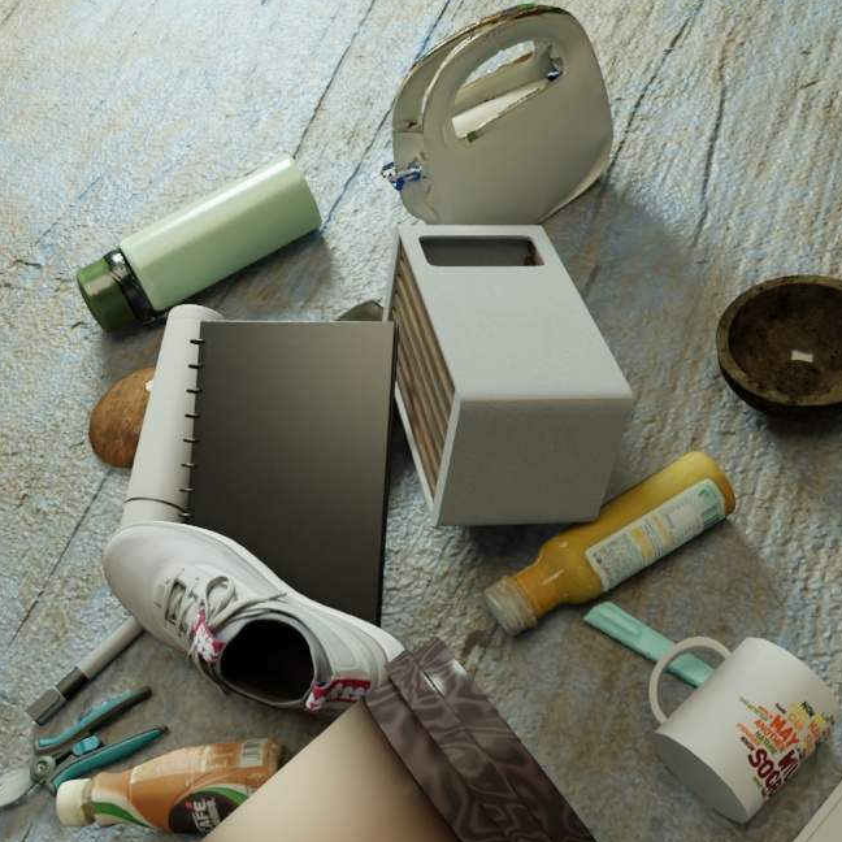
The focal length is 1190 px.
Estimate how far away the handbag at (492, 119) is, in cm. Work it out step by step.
Endpoints: (392, 113), (611, 113)
Physical size ≈ 18.7 cm
Size in the image = 611 - 392 = 219 px
Distance = focal length × physical size / size in the image = 1190 × 18.7 / 219 = 101.6 cm
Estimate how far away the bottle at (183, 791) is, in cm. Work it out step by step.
Endpoints: (55, 795), (279, 769)
Physical size ≈ 15.8 cm
Size in the image = √((279 - 55)² + (795 - 769)²) = 226 px
Distance = focal length × physical size / size in the image = 1190 × 15.8 / 226 = 83.2 cm
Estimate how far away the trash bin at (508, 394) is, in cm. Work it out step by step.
Endpoints: (505, 226), (505, 525)
Physical size ≈ 22.1 cm
Size in the image = 525 - 226 = 299 px
Distance = focal length × physical size / size in the image = 1190 × 22.1 / 299 = 88.0 cm
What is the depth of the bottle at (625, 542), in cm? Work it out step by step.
Endpoints: (492, 617), (724, 472)
Physical size ≈ 19.6 cm
Size in the image = √((724 - 492)² + (617 - 472)²) = 274 px
Distance = focal length × physical size / size in the image = 1190 × 19.6 / 274 = 85.1 cm
